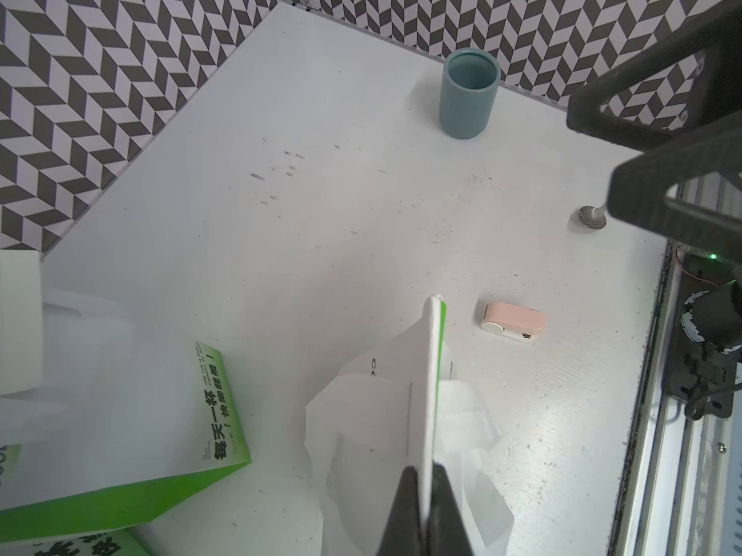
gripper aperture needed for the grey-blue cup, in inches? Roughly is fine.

3 inches

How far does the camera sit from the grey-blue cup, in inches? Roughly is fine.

17 inches

